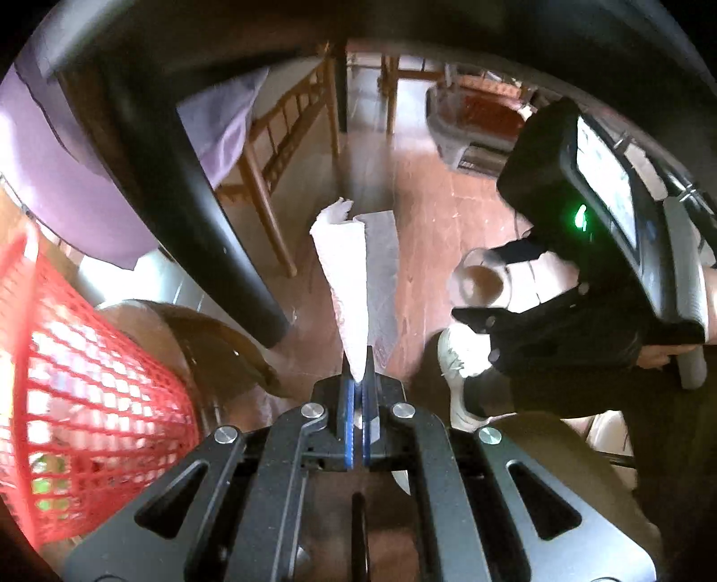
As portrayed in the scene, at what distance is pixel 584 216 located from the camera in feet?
0.223

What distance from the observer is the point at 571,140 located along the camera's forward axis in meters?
0.063

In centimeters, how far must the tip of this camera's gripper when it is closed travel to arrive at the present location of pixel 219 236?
26.2

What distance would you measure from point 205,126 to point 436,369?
627 millimetres

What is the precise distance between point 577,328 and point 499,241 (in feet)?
2.526

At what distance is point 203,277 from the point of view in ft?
1.092

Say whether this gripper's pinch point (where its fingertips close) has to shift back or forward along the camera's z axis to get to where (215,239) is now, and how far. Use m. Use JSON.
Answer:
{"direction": "forward", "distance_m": 0.171}

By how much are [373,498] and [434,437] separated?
56.9cm

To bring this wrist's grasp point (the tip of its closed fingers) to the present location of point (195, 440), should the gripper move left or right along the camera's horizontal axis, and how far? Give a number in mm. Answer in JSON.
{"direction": "left", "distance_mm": 132}

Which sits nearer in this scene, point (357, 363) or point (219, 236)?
point (357, 363)

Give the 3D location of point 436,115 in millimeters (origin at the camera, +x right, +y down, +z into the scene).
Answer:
(153, -338, 457)

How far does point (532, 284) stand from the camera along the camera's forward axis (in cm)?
71.5

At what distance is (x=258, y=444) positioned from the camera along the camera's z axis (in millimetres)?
70

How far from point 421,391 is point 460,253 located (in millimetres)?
396

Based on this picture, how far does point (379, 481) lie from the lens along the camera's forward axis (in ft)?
1.563

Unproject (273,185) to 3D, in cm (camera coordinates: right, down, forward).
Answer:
(-17.0, -19.8, 50.3)

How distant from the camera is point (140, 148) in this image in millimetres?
166

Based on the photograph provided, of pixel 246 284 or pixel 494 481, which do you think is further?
pixel 246 284

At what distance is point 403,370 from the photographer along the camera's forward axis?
603 millimetres

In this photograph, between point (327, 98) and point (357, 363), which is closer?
point (357, 363)

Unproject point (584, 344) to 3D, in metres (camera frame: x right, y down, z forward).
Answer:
(0.100, 0.026, 0.090)

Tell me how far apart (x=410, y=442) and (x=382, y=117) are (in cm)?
136.1

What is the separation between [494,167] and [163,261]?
3.364 feet

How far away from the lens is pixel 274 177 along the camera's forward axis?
49.9cm

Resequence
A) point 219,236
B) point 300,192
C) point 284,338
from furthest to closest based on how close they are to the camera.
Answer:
point 300,192, point 284,338, point 219,236

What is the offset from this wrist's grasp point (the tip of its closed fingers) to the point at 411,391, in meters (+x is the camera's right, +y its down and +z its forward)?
(0.118, 0.202, 0.450)

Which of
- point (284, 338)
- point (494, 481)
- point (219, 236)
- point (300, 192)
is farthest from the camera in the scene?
point (300, 192)
